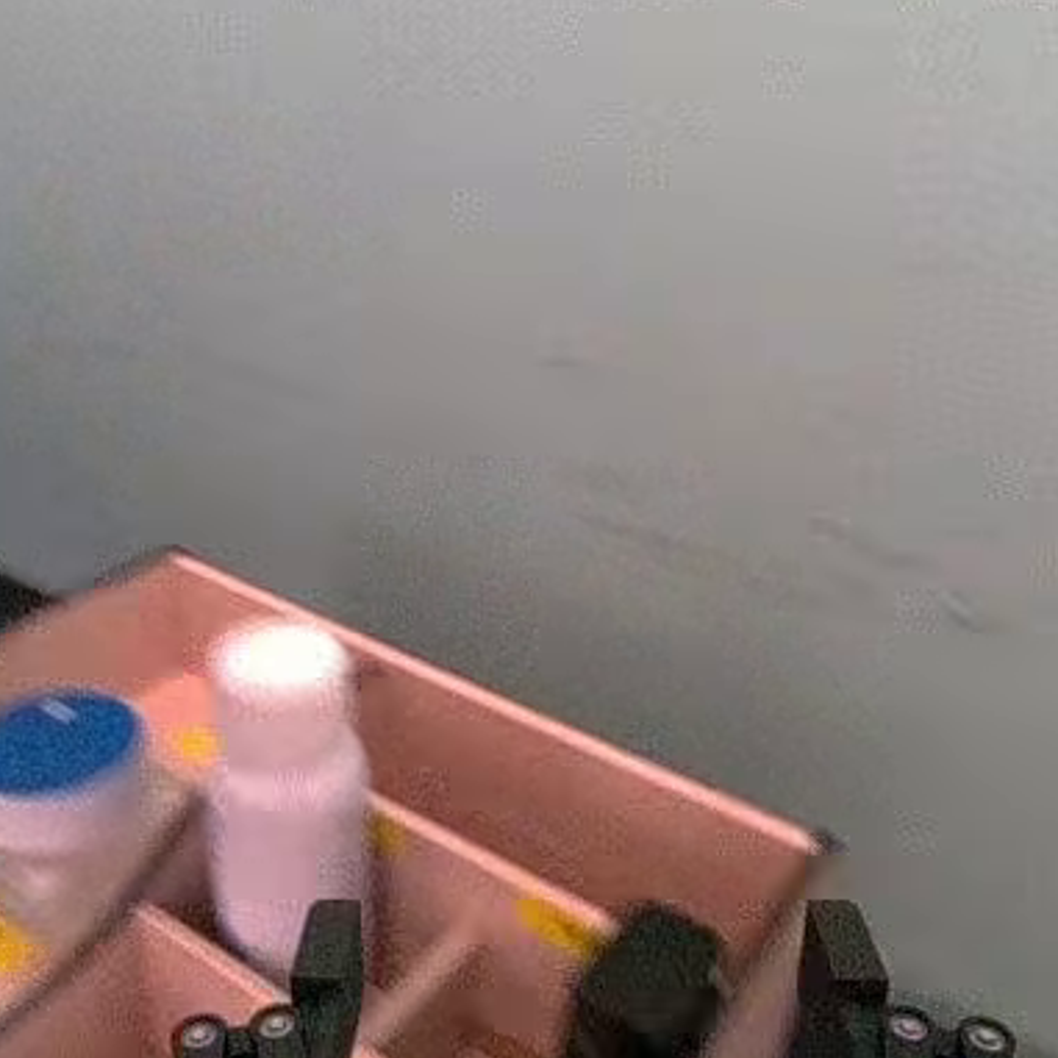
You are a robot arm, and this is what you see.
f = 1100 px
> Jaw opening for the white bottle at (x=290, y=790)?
4.2 cm
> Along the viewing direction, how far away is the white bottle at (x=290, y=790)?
28.4 cm
